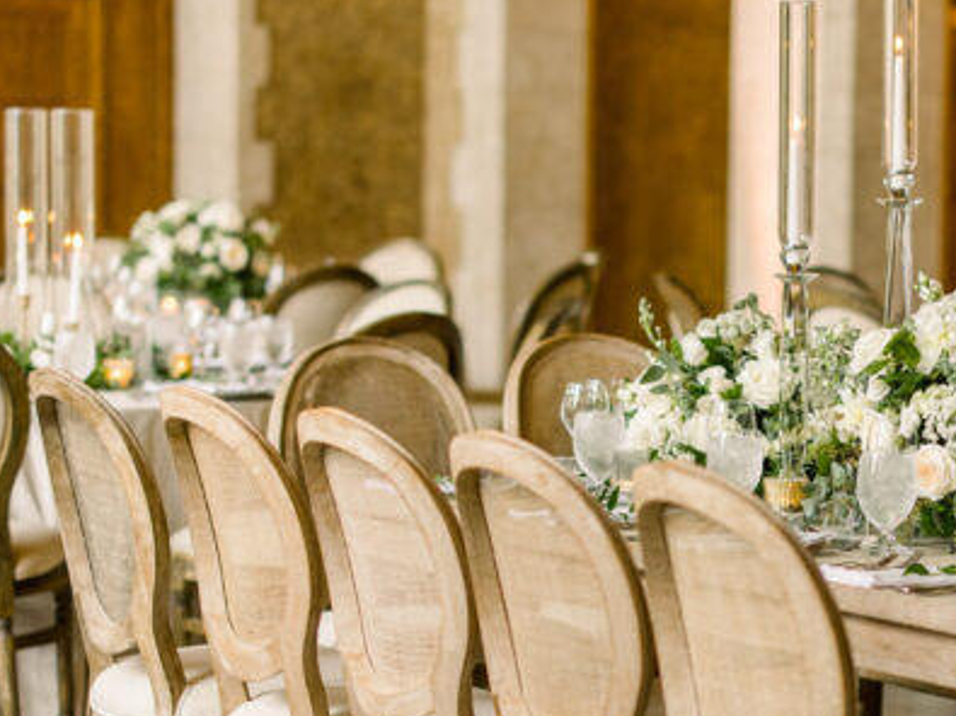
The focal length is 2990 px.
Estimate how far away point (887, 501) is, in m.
4.230
